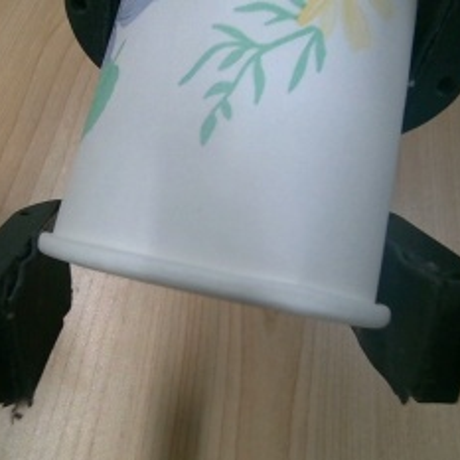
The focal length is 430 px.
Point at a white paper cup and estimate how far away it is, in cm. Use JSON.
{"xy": [226, 202], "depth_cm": 5.0}
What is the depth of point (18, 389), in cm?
6.3
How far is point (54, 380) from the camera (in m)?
0.158
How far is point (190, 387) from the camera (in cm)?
15.5
